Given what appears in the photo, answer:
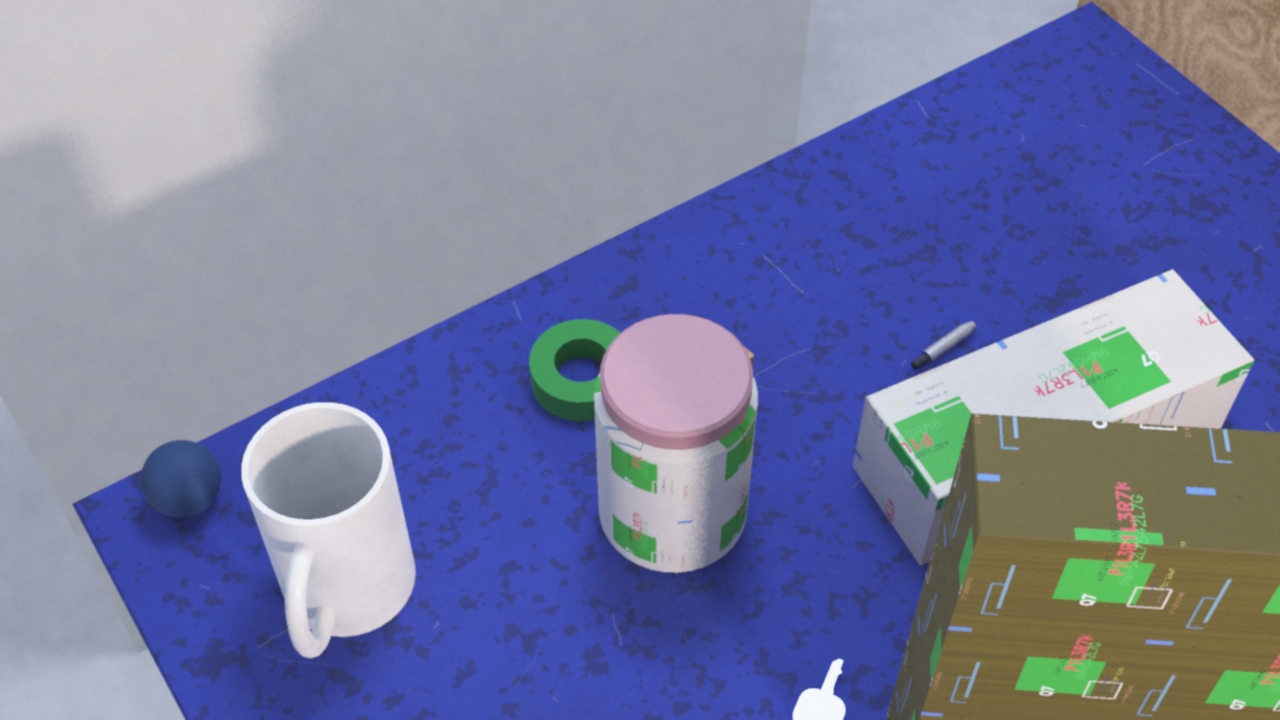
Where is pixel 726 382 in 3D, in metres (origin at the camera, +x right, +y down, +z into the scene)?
(0.042, 0.011, 0.797)

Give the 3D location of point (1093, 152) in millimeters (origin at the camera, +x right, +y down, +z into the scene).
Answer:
(300, -137, 1074)

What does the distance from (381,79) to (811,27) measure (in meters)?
1.045

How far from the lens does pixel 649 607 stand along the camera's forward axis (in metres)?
0.871

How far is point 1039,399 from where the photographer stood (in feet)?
2.847

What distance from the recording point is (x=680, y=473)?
0.799 metres

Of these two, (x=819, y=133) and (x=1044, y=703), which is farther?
(x=819, y=133)

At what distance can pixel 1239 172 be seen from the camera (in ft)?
3.487

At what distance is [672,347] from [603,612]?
157 millimetres

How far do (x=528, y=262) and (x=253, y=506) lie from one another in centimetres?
79.8

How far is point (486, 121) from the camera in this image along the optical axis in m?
1.389

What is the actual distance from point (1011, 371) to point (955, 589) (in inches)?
11.78

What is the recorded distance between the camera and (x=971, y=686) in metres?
0.651

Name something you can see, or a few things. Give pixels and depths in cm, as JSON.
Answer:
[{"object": "box", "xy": [1049, 374], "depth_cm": 87.8}, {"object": "ball", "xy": [180, 478], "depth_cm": 87.5}]

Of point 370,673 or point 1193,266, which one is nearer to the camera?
point 370,673

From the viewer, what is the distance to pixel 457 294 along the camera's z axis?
153.2 centimetres

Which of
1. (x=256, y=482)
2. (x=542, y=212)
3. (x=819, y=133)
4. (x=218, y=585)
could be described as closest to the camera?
(x=256, y=482)

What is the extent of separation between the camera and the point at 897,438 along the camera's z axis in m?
0.853
